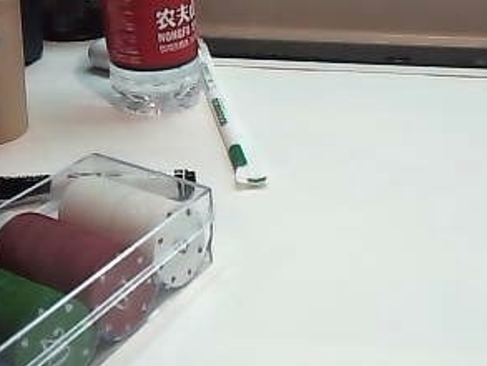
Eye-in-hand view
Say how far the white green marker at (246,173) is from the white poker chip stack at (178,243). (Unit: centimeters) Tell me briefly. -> About 10.9 centimeters.
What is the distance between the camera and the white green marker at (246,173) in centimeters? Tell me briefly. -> Around 45.2 centimeters.
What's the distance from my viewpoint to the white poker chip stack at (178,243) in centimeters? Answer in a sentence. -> It's roughly 35.1 centimeters from the lens.
